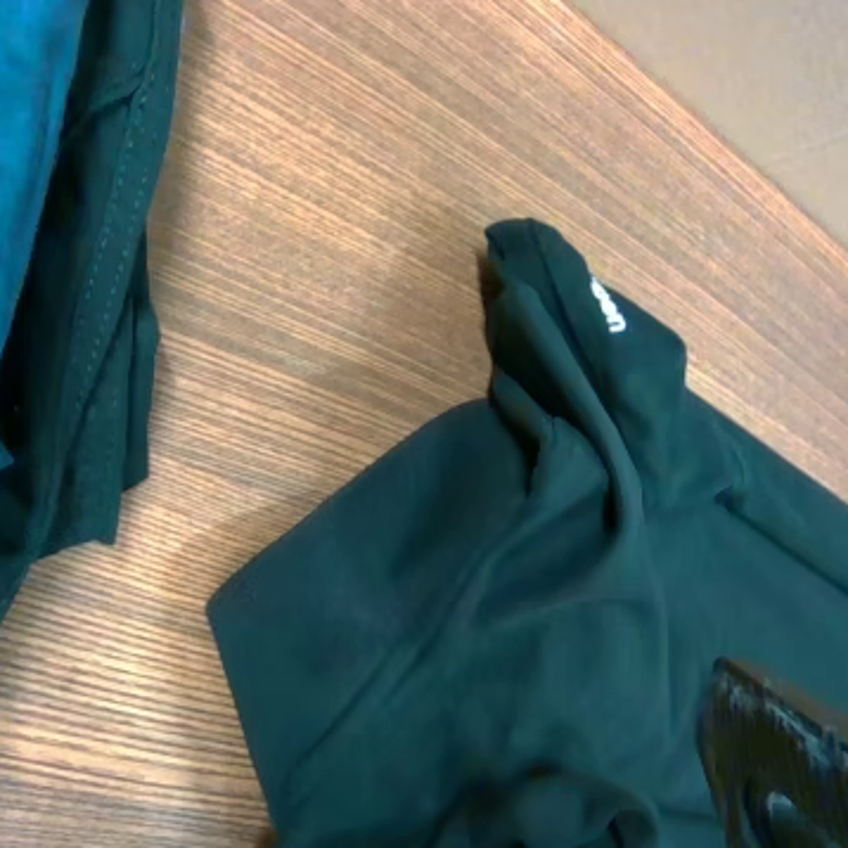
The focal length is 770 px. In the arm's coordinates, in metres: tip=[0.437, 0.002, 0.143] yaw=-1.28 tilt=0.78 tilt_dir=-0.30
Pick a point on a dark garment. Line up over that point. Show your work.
Dark garment: at (479, 626)
Spot straight below the gripper: (78, 609)
Offset right in the picture ≈ 0.128 m
Offset up in the picture ≈ -0.007 m
Picture right, in the arm's axes = (cos(yaw), sin(yaw)) = (cos(-1.28), sin(-1.28)) = (0.287, -0.958)
Picture up, in the arm's axes = (-sin(yaw), cos(yaw)) = (0.958, 0.287)
Move = offset right × picture right + offset up × picture up = 0.128 × (0.287, -0.958) + (-0.007) × (0.958, 0.287) = (0.030, -0.125) m
Goal = tip + move = (0.437, 0.002) + (0.030, -0.125) = (0.467, -0.123) m
Distance to move = √(0.030² + (-0.125)²) = 0.129 m
Lined up before moving (within 0.02 m)? 0.129 ≥ 0.02, so no
